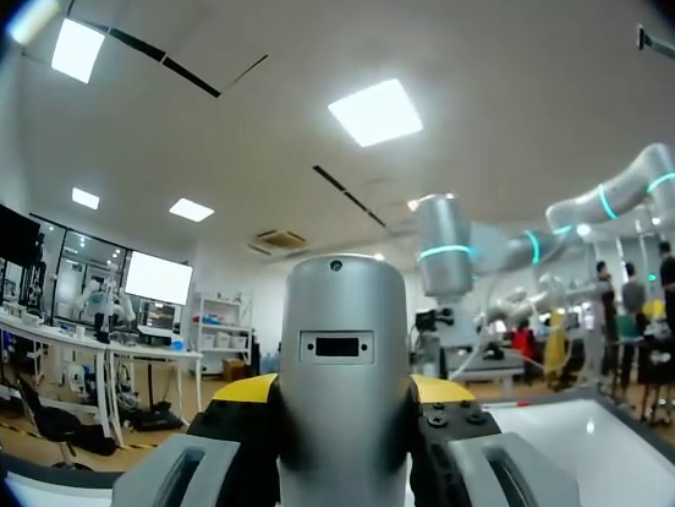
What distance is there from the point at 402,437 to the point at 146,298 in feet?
7.575

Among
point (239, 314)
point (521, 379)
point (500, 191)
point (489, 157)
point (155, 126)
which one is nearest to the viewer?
point (155, 126)

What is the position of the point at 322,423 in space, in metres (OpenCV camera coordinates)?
(-0.005, 0.053, 0.069)

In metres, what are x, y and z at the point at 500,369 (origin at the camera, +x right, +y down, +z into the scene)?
(0.953, 0.670, 1.188)

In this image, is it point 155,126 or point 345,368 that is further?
point 155,126

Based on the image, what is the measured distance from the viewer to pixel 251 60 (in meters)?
1.388

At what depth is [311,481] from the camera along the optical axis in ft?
0.203

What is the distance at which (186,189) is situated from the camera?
115.19 inches

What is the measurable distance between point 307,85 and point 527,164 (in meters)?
2.410

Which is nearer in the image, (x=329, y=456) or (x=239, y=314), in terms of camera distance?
(x=329, y=456)

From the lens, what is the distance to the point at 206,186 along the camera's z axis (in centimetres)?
291.5

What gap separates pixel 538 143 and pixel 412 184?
1569mm

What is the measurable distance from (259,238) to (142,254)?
2846 mm

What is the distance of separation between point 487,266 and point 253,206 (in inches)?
133.74

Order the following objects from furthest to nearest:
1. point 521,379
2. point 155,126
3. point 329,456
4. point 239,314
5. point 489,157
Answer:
point 239,314
point 521,379
point 489,157
point 155,126
point 329,456

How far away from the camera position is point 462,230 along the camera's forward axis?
449mm

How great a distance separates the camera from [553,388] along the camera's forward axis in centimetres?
222.6

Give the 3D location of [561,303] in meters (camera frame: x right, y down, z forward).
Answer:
(1.380, 0.287, 1.131)

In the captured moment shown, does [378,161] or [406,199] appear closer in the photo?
[378,161]

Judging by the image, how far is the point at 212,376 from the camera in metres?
3.779

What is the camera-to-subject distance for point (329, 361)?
7.7cm

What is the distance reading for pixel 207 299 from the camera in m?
4.207

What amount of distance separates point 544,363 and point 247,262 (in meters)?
5.643
